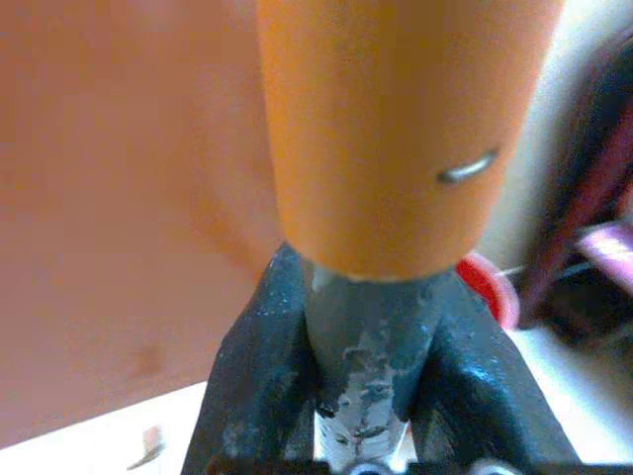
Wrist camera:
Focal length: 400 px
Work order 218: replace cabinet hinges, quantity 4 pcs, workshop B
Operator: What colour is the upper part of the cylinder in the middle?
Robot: The upper part of the cylinder is orange.
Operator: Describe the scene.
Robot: A thick cylindrical object comes down from the top of the view, with dark gripper fingers around its lower part. Behind it are a large plain panel and a pale surface. The background on the right is blurry and cluttered.
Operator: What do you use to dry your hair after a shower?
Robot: A towel or hair dryer
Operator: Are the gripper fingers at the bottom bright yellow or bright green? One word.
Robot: Neither
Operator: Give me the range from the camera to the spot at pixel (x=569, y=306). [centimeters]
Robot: The depth is 88.5 centimeters.
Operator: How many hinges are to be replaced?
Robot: The work order calls for 4 pcs.
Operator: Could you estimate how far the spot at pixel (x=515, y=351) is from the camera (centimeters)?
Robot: It's roughly 6.2 centimeters from the lens.
